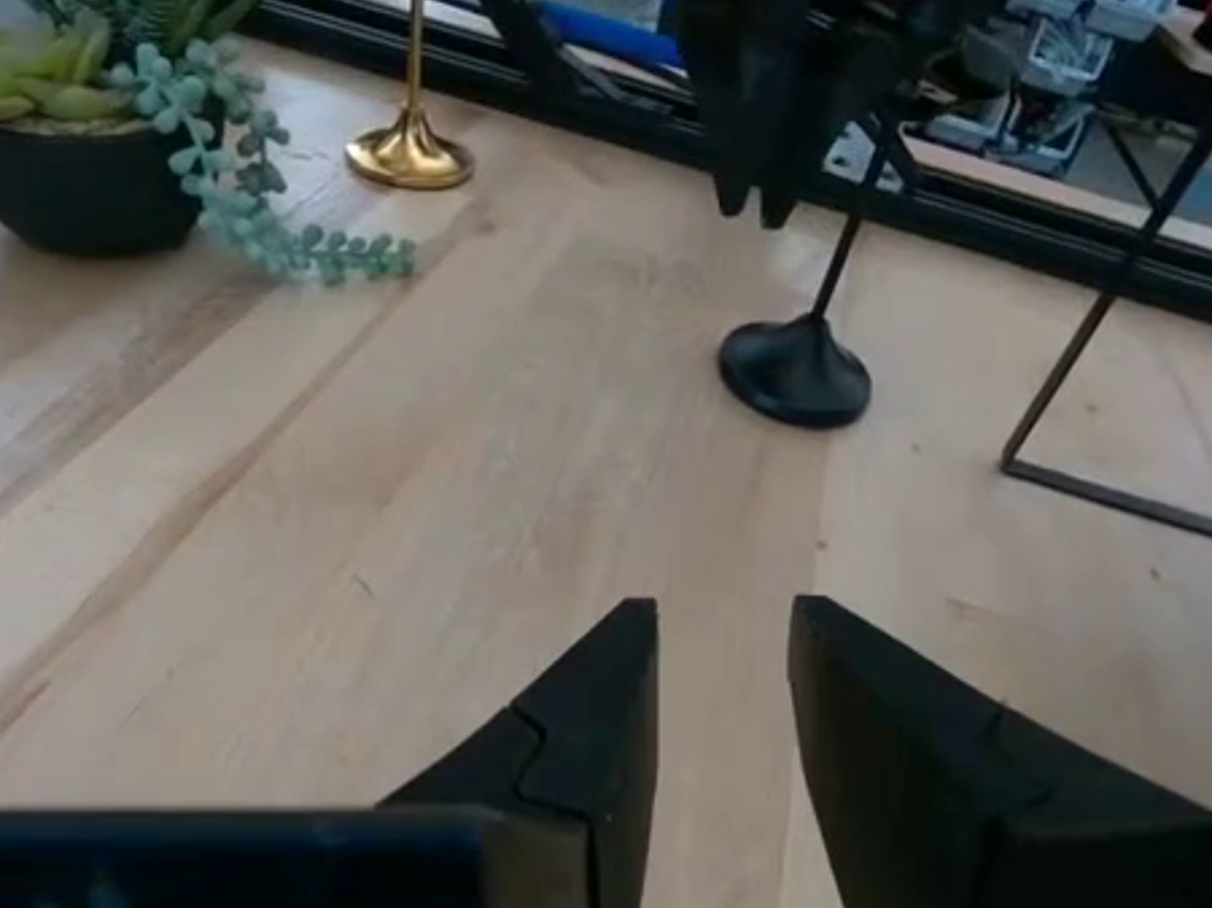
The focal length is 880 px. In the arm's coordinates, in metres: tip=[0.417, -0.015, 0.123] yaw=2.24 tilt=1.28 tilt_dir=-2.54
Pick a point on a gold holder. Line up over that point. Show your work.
Gold holder: pixel (413, 163)
Going straight down, the gripper lands: below the image
Error right in the image ≈ -0.113 m
Error up in the image ≈ 0.392 m
Image right, in the arm's axes = (cos(yaw), sin(yaw)) = (cos(2.24), sin(2.24)) = (-0.620, 0.784)
Image up, in the arm's axes = (-sin(yaw), cos(yaw)) = (-0.784, -0.620)
Move = error right × image right + error up × image up = -0.113 × (-0.620, 0.784) + 0.392 × (-0.784, -0.620) = (-0.237, -0.332) m
Target = tip + move = (0.417, -0.015) + (-0.237, -0.332) = (0.180, -0.347) m
Distance to move = √((-0.237)² + (-0.332)²) = 0.408 m
Lined up to begin with (within 0.02 m)? 0.408 ≥ 0.02, so no
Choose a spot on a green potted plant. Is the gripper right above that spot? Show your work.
Green potted plant: pixel (90, 109)
Going straight down, the gripper lands: below the image
Error right in the image ≈ -0.201 m
Error up in the image ≈ 0.249 m
Image right, in the arm's axes = (cos(yaw), sin(yaw)) = (cos(2.24), sin(2.24)) = (-0.620, 0.784)
Image up, in the arm's axes = (-sin(yaw), cos(yaw)) = (-0.784, -0.620)
Move = error right × image right + error up × image up = -0.201 × (-0.620, 0.784) + 0.249 × (-0.784, -0.620) = (-0.071, -0.312) m
Target = tip + move = (0.417, -0.015) + (-0.071, -0.312) = (0.346, -0.327) m
Distance to move = √((-0.071)² + (-0.312)²) = 0.320 m
Lined up (within 0.02 m)? 0.320 ≥ 0.02, so no
